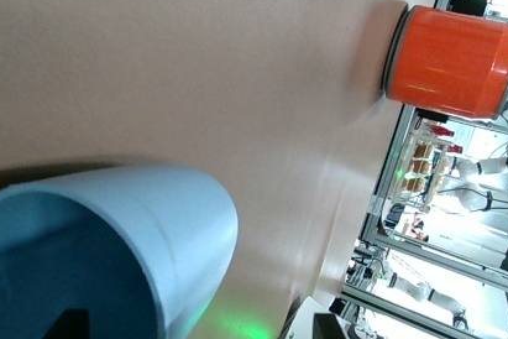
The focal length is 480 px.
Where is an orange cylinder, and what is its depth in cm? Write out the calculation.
Position in the image: (451, 64)
Endpoints: (442, 111), (465, 15)
Span in pixels = √((465 - 442)² + (111 - 15)²) = 99 px
Actual span ≈ 17.5 cm
Distance from the camera = focal length · actual span / span in pixels = 480 · 17.5 / 99 = 84.8 cm
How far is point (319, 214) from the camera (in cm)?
74.3
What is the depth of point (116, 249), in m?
0.213
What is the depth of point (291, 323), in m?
0.792
